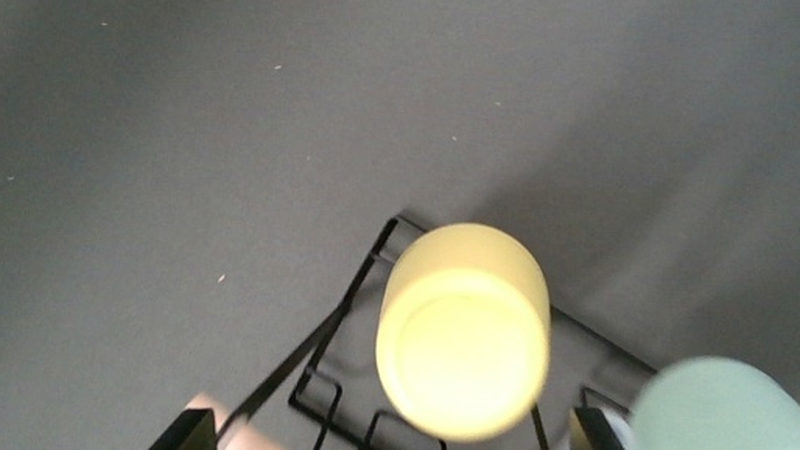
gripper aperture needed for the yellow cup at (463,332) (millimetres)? 57 millimetres
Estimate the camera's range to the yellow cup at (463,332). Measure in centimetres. Roughly 19.4 centimetres.
